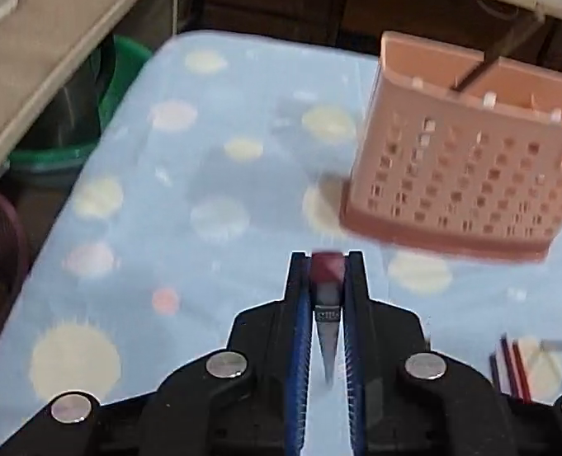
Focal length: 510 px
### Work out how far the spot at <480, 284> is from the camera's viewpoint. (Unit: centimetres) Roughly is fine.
38 centimeters

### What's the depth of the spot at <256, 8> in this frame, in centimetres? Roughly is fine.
93 centimeters

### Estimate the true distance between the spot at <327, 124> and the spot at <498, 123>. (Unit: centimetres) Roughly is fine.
21 centimeters

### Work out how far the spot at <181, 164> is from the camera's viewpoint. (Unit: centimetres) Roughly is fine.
43 centimeters

